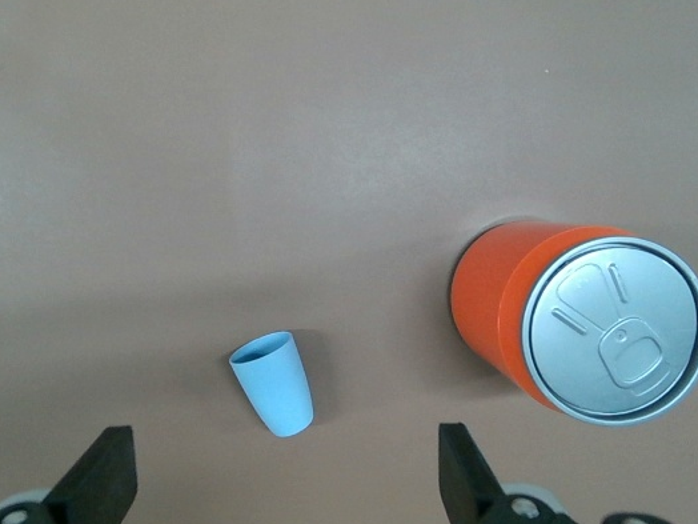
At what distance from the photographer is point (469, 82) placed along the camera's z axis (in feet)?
2.036

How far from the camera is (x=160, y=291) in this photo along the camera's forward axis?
624 millimetres

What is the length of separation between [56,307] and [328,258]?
34.1cm

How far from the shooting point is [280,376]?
59.0cm

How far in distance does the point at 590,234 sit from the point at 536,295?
7.6 cm

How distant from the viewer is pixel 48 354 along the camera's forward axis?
2.043ft

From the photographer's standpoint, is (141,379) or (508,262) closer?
(508,262)

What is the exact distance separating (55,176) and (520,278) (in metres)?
0.538

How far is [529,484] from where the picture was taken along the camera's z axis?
68.1 centimetres

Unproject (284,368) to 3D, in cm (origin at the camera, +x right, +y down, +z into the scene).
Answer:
(-7.4, 12.1, 59.0)

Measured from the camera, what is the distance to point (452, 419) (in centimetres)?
66.6

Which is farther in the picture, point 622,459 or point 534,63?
point 622,459

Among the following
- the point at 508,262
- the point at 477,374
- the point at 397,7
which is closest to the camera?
the point at 508,262

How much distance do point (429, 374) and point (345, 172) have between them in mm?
272

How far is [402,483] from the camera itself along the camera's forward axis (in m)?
0.671

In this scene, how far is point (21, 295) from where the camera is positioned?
613 millimetres

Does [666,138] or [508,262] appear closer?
[508,262]

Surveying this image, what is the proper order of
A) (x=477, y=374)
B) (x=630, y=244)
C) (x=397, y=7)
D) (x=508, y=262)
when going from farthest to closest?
(x=477, y=374) → (x=397, y=7) → (x=508, y=262) → (x=630, y=244)

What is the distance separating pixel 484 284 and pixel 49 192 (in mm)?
516

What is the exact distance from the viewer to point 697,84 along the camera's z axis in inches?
25.10

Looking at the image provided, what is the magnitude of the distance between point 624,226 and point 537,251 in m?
0.244

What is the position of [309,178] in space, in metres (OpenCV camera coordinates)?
(-0.048, -0.102, 0.621)

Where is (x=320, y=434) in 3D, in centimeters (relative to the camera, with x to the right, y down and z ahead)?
(-3.7, 21.7, 65.8)
